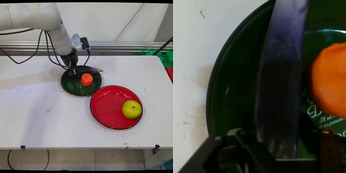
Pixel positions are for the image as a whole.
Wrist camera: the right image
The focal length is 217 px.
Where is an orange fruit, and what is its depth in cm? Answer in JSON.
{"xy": [332, 81], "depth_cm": 16.6}
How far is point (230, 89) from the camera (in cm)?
21.8
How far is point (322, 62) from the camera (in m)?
0.168
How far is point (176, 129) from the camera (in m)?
0.243
